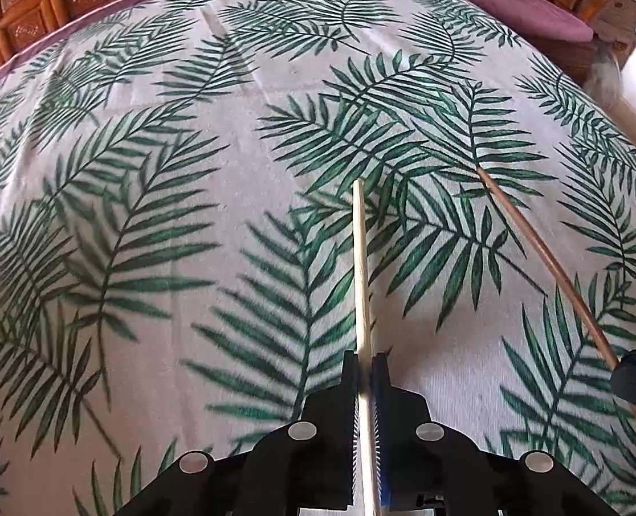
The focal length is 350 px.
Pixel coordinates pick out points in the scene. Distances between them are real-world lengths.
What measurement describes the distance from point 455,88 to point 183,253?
0.207m

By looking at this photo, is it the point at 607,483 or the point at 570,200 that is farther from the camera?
the point at 570,200

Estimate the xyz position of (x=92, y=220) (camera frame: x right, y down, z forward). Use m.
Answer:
(-0.126, -0.022, 0.165)

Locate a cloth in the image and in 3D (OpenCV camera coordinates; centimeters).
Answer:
[149,207], at (-8.9, -2.7, 16.8)

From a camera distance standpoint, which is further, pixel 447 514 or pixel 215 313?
pixel 215 313

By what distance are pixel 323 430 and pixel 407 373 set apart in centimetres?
5.8

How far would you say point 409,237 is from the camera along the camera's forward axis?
157 millimetres

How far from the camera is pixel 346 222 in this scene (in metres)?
0.161

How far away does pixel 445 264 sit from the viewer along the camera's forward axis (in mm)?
151

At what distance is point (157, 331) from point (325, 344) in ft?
0.238

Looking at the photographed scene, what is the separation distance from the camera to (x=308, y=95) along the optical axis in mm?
207

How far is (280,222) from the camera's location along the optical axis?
161 mm

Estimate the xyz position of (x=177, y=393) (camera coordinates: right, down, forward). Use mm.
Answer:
(-58, 53, 125)

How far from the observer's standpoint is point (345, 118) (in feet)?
0.640

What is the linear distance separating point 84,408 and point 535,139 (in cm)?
30.3

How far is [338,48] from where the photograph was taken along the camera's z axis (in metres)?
0.240

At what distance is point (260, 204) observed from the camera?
167mm

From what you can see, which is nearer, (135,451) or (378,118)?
(135,451)

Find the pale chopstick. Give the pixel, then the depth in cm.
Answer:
(363,275), 14.4 cm
